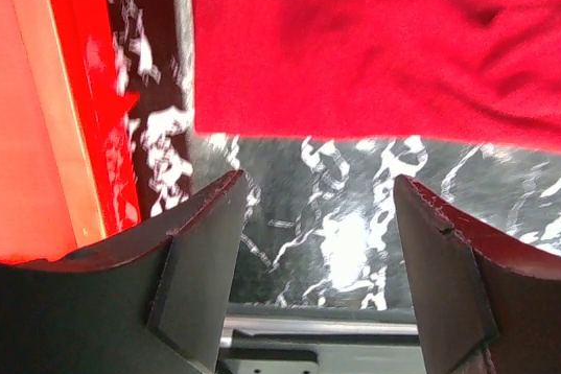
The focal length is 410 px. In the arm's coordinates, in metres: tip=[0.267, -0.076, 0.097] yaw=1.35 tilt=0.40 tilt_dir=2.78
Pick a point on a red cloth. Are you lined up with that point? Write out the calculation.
Red cloth: pixel (464, 8)
Going straight down, the gripper lands at: (314, 102)
Error right in the picture ≈ 0.075 m
Error up in the picture ≈ 0.048 m
Picture right, in the arm's axes = (cos(yaw), sin(yaw)) = (cos(1.35), sin(1.35)) = (0.219, 0.976)
Picture up, in the arm's axes = (-sin(yaw), cos(yaw)) = (-0.976, 0.219)
Move = error right × picture right + error up × picture up = 0.075 × (0.219, 0.976) + 0.048 × (-0.976, 0.219) = (-0.030, 0.084) m
Goal = tip + move = (0.267, -0.076) + (-0.030, 0.084) = (0.237, 0.008) m
Distance to move = √((-0.030)² + 0.084²) = 0.089 m
Lined up (within 0.02 m)? 0.089 ≥ 0.02, so no
